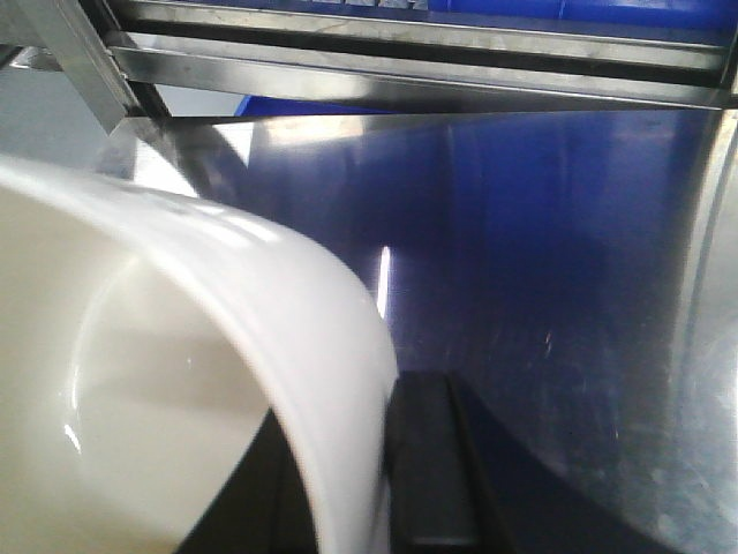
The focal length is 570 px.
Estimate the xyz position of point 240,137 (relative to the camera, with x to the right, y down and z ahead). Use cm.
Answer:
(-12.2, -11.4, 54.2)

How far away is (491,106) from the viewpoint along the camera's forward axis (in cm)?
50.8

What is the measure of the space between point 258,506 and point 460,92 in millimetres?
472

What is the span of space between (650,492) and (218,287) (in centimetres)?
29.2

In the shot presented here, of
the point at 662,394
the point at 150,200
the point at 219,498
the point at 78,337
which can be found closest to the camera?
the point at 219,498

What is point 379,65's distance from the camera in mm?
518

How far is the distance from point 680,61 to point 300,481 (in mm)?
492

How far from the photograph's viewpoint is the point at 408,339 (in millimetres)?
379

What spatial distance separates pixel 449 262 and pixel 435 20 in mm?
235

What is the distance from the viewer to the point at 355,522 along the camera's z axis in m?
0.08

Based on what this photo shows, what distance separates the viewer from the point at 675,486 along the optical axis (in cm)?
29.4

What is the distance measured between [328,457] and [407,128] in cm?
43.8

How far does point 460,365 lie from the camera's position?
358 millimetres

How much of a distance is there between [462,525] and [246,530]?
0.090 feet

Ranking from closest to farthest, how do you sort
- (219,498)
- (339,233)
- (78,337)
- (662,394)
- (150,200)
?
(219,498)
(150,200)
(78,337)
(662,394)
(339,233)

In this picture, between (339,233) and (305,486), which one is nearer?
(305,486)

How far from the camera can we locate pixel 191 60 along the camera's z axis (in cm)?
54.7

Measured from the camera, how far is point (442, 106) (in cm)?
51.6

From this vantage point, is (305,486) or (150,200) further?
(150,200)

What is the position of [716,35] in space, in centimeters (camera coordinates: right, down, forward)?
(27.3, -17.6, 45.1)

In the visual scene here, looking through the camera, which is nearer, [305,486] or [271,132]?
[305,486]

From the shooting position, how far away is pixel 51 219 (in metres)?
0.14

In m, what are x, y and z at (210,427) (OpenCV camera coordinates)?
(-0.046, 0.049, 0.165)
